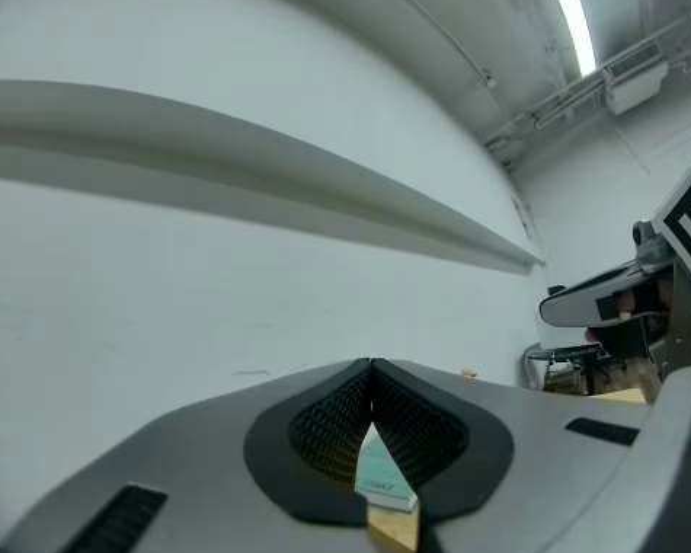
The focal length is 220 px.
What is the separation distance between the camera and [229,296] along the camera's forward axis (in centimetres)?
45.4

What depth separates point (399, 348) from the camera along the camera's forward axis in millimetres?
661

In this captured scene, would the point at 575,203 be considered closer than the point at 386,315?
No

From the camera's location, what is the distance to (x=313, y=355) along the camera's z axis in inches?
20.49

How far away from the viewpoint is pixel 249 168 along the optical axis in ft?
1.702

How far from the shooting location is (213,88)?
0.338 meters

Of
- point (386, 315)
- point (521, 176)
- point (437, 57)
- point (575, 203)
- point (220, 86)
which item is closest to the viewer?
point (220, 86)

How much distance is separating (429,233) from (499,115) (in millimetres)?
2206

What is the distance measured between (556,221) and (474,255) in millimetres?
2356

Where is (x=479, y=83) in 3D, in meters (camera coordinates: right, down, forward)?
(1.240, -1.820, 1.373)

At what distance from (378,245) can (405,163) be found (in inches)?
12.05

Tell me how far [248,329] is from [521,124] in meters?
3.281

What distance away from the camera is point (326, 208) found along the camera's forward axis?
0.625 m

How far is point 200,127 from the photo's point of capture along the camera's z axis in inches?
15.46

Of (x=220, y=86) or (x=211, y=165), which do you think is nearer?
(x=220, y=86)

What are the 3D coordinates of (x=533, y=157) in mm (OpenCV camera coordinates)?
(2699, -1669, 2209)

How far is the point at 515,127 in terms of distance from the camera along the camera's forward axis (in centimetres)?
179.4

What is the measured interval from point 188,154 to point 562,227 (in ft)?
11.903

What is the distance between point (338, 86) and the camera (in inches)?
23.02

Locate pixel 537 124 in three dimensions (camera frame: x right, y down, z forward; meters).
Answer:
(2.327, -1.821, 1.689)

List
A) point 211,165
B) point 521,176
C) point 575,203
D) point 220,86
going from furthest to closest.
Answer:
point 521,176 > point 575,203 > point 211,165 > point 220,86

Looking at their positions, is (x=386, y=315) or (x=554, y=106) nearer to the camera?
(x=386, y=315)

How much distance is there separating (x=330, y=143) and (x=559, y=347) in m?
1.706
